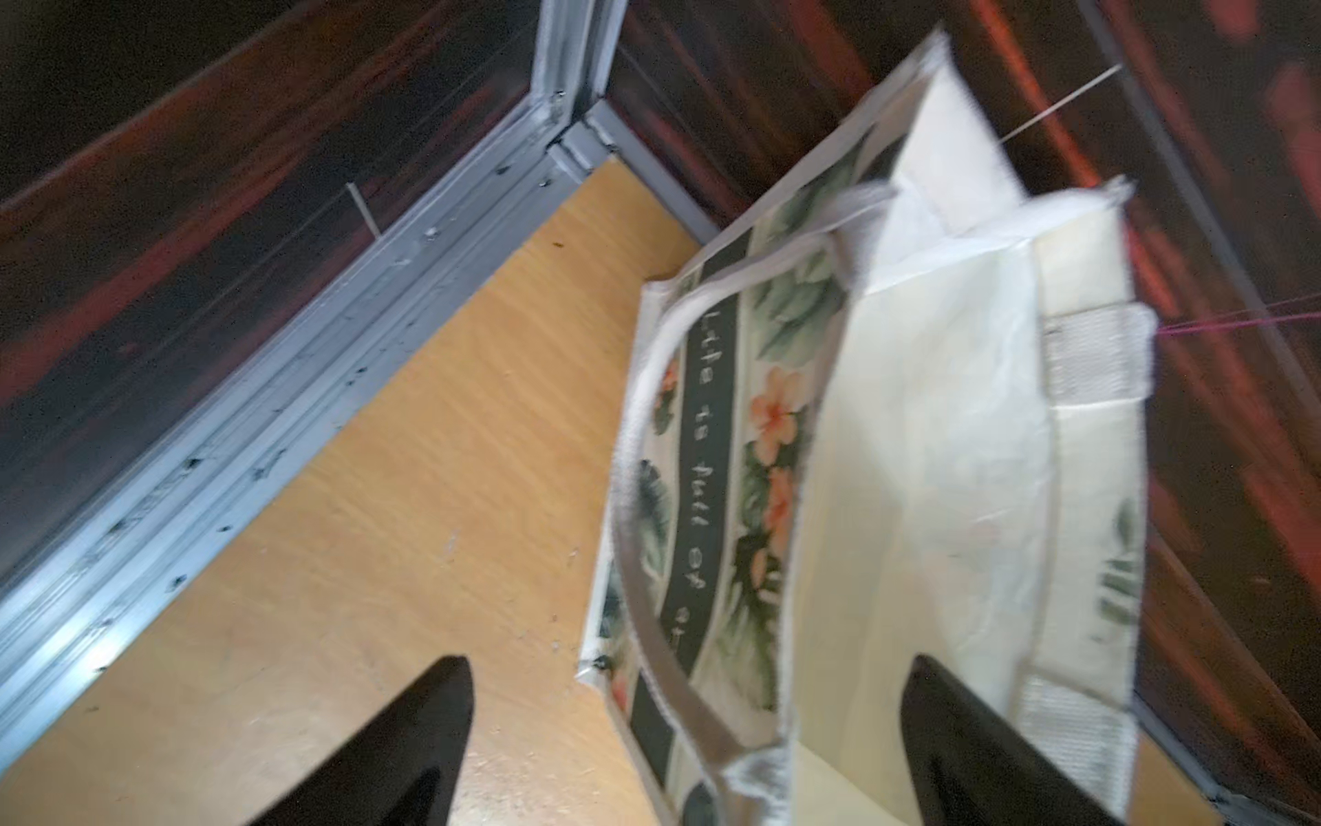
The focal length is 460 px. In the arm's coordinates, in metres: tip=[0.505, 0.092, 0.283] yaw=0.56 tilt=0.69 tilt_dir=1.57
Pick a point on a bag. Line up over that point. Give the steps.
Bag: pixel (984, 552)
Where the gripper would land: (526, 525)
Offset right in the image ≈ 0.210 m
Offset up in the image ≈ -0.002 m
Image right, in the arm's axes = (cos(yaw), sin(yaw)) = (cos(0.56), sin(0.56)) = (0.847, 0.531)
Image up, in the arm's axes = (-sin(yaw), cos(yaw)) = (-0.531, 0.847)
Move = offset right · image right + offset up · image up = 0.210 · (0.847, 0.531) + (-0.002) · (-0.531, 0.847) = (0.179, 0.110) m
Target = tip + move = (0.505, 0.092) + (0.179, 0.110) = (0.684, 0.202) m
Length of the move = √(0.179² + 0.110²) = 0.210 m
Already lined up (within 0.02 m)? 0.210 ≥ 0.02, so no
